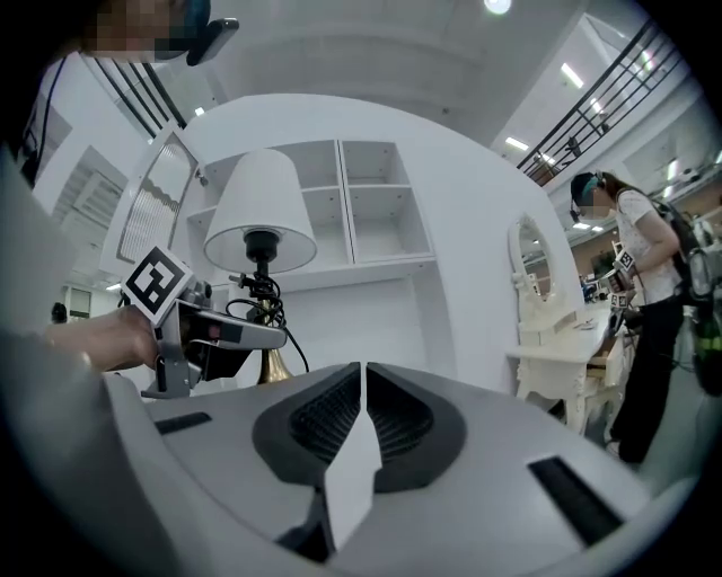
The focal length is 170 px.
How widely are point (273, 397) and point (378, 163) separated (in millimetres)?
962

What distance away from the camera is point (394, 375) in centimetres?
8.6

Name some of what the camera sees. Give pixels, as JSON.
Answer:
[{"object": "person", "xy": [644, 303]}, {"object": "lamp", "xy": [261, 209]}, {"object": "white dressing table", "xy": [554, 344]}]

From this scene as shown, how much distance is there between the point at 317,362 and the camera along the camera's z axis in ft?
2.07

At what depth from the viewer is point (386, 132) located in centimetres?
94.3

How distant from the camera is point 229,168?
601 millimetres

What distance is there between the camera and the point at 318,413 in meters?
0.07

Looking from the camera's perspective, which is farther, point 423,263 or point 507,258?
point 507,258

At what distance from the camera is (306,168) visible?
2.389 ft

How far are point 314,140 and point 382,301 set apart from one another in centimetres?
76.9

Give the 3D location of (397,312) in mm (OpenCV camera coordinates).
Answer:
(142, 121, 701)

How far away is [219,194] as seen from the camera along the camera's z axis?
0.67 metres

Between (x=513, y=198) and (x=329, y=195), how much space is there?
4.533 feet

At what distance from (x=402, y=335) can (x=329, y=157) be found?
87.4 cm

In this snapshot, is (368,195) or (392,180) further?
(392,180)

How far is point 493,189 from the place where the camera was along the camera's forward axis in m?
0.96

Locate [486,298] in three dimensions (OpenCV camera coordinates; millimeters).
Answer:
(642, 74, 778)

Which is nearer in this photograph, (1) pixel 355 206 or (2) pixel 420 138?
(1) pixel 355 206
